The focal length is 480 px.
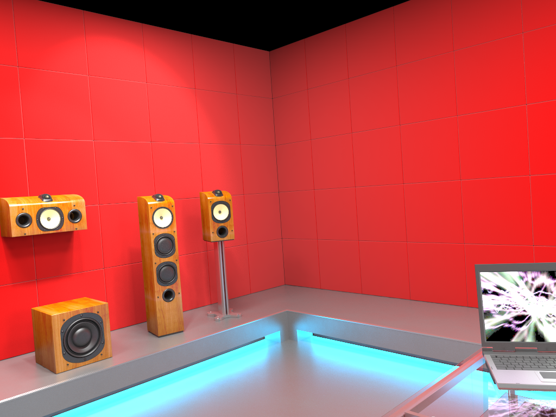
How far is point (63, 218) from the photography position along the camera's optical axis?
333 centimetres

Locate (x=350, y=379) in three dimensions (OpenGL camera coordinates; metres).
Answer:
(0.47, -1.12, -3.14)

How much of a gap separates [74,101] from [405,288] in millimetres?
3080

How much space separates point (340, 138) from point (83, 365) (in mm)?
2878

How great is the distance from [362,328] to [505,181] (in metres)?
1.50

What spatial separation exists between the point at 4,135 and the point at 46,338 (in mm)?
1409

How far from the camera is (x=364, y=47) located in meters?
4.28

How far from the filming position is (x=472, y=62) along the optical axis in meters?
3.62

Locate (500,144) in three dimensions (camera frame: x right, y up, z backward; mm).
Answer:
(1630, 468, -3530)

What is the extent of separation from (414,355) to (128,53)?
3.25 metres

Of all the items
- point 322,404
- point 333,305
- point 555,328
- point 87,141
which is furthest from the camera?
point 333,305

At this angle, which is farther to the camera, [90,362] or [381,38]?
[381,38]

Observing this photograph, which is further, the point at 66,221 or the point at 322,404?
the point at 66,221

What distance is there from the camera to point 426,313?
3685mm

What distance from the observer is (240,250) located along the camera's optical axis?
4.77 m

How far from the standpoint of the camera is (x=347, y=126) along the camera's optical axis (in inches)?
176

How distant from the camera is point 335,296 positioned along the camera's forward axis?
4489 millimetres

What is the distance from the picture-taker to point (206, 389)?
3153mm

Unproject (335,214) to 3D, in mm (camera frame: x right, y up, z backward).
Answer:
(553, -60, -4651)

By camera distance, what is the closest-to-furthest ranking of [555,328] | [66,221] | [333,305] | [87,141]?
[555,328] < [66,221] < [87,141] < [333,305]

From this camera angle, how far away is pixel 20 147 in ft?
11.0

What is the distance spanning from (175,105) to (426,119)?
7.06 ft

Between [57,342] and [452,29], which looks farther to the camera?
[452,29]
